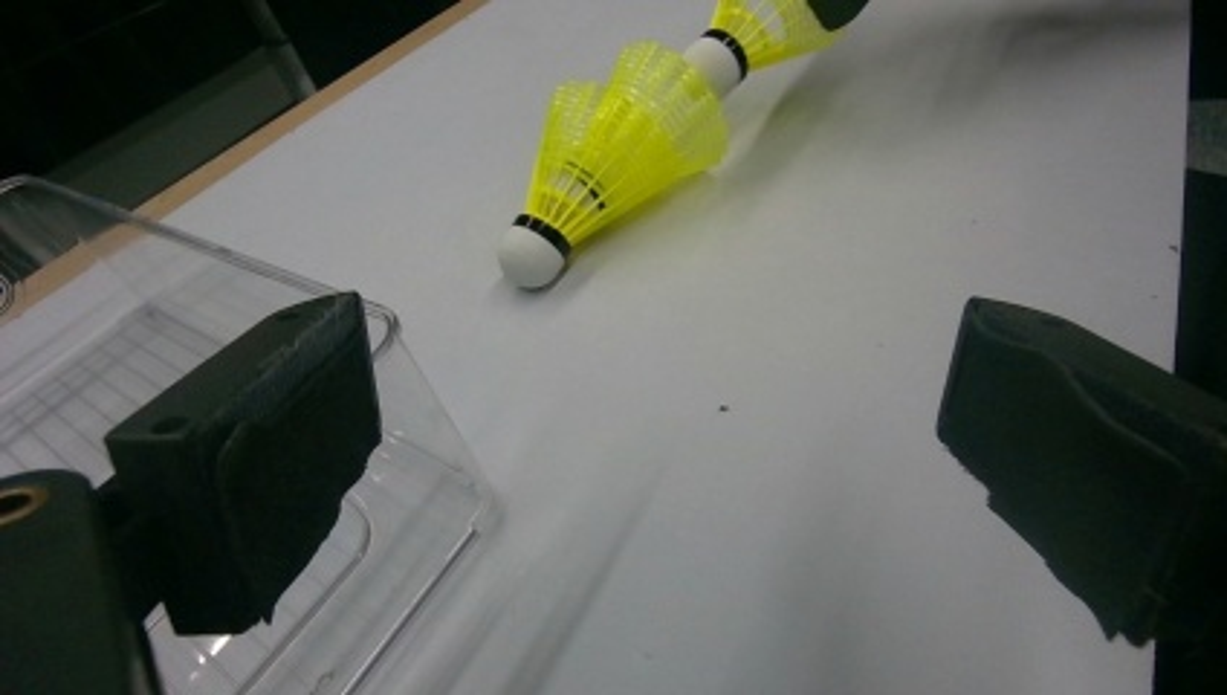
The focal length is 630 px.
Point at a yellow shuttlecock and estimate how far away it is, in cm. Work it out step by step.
Position in the image: (638, 131)
Endpoints: (524, 206), (703, 78)
Size in pixels = √((703 - 524)² + (206 - 78)²) = 220 px
True size ≈ 9.4 cm
Distance = focal length × true size / size in pixels = 630 × 9.4 / 220 = 26.9 cm
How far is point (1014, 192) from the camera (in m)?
0.245
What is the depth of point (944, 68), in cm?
32.7
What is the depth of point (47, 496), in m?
0.062
